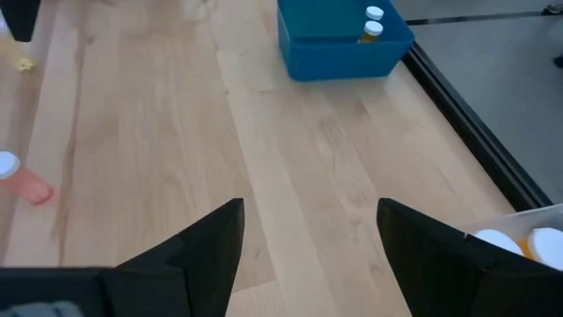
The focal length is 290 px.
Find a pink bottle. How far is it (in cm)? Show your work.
Location: (20, 180)
Edge pixels: (11, 191), (28, 170)
Span in pixels = √((28 − 11)² + (191 − 170)²) = 27 px
Real span ≈ 2.3 cm
Distance from the camera = focal length × real span ÷ span in pixels = 290 × 2.3 ÷ 27 = 24.7 cm
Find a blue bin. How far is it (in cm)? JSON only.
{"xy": [319, 33], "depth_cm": 48.6}
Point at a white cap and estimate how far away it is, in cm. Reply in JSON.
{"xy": [546, 237], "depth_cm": 24.6}
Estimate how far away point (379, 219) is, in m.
0.104
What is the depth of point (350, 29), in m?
0.489
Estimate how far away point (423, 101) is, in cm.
42.6
